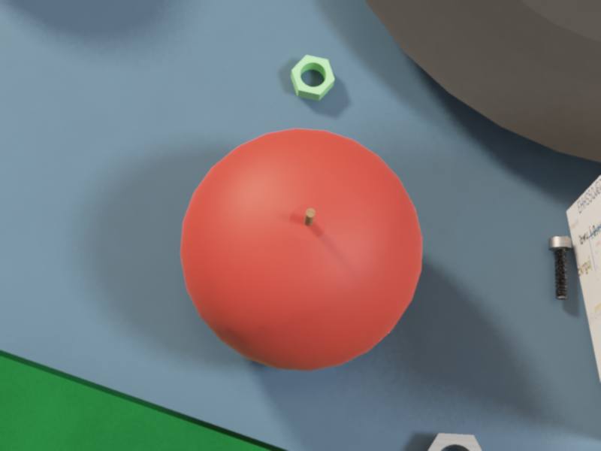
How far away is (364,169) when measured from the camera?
410mm

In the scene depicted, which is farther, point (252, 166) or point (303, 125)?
point (303, 125)

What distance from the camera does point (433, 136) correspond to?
1.566 ft

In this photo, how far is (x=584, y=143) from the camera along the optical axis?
459 millimetres

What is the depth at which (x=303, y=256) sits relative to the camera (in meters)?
0.40

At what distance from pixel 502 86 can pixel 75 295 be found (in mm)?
157

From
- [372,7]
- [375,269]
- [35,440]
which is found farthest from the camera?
[372,7]

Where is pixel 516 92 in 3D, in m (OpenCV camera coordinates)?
(0.072, -0.044, 0.465)

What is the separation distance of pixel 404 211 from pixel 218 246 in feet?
0.18

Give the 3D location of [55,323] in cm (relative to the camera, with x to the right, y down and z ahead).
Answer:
(-8.0, 3.2, 45.4)

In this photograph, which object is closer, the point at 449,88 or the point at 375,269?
the point at 375,269

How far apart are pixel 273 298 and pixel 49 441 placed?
0.09 m

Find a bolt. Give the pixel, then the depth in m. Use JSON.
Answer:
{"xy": [560, 263], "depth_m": 0.463}

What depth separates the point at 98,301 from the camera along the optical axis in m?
0.46

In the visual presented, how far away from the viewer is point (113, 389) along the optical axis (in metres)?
0.44

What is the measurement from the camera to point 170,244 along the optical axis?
18.22 inches

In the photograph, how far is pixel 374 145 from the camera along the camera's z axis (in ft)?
1.56

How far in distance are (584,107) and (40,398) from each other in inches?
7.94
